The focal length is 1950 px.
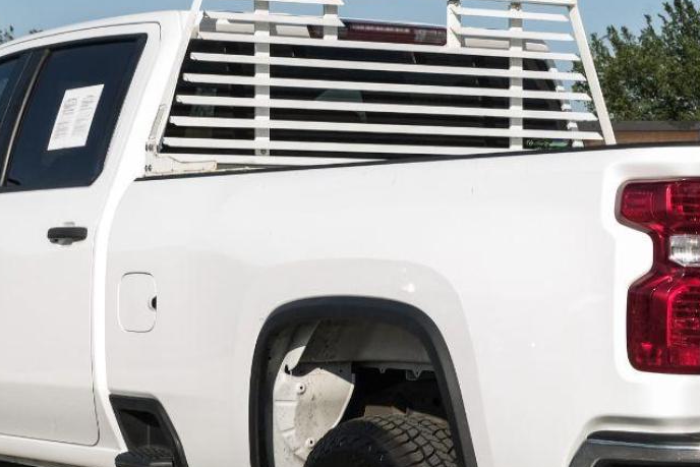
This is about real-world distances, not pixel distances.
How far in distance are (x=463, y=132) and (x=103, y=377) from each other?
199 cm

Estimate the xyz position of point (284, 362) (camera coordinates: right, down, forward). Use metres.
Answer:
(-0.21, 0.41, 6.17)

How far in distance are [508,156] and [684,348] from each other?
784 mm

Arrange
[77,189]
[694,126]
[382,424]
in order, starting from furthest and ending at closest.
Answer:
1. [694,126]
2. [77,189]
3. [382,424]

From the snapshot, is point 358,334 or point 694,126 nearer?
point 358,334

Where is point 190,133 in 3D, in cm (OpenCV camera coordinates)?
(-59, -37, 743)

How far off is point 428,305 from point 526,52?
10.1ft

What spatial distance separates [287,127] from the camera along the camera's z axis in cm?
757

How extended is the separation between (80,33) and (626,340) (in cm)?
350

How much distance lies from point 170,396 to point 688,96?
45512 millimetres

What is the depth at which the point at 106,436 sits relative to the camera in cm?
696

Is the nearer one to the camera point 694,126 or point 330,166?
point 330,166

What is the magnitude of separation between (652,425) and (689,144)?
70 cm

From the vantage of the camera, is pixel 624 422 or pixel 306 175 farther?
pixel 306 175

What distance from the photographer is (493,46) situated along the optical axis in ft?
27.0

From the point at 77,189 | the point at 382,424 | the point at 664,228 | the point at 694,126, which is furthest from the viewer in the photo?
the point at 694,126

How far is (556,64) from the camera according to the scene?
838cm

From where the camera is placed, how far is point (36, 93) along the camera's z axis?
7719mm

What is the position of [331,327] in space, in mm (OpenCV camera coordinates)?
(-59, 294, 6142)

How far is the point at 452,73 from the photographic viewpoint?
26.4 feet

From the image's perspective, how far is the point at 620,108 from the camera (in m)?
52.4

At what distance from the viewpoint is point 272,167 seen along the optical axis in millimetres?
7196

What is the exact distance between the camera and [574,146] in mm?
8215
